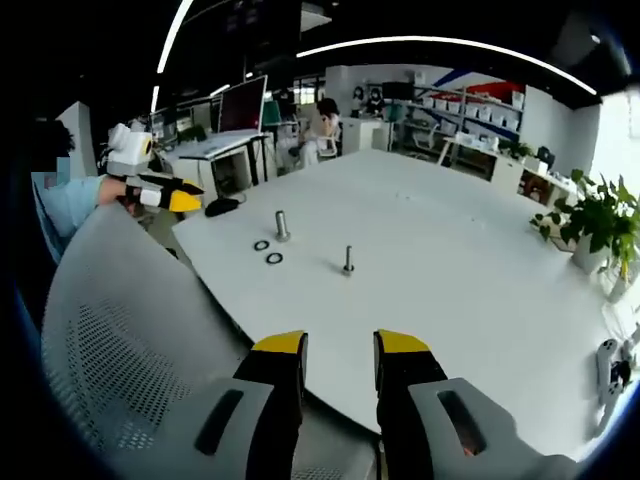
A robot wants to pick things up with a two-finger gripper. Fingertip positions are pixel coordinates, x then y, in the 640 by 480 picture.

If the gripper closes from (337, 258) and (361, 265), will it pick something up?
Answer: Yes

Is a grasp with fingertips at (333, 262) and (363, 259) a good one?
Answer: Yes

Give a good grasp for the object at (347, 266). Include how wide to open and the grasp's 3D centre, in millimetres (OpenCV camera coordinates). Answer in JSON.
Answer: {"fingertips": [[336, 260], [362, 261]], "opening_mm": 44, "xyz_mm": [26, 38, 358]}

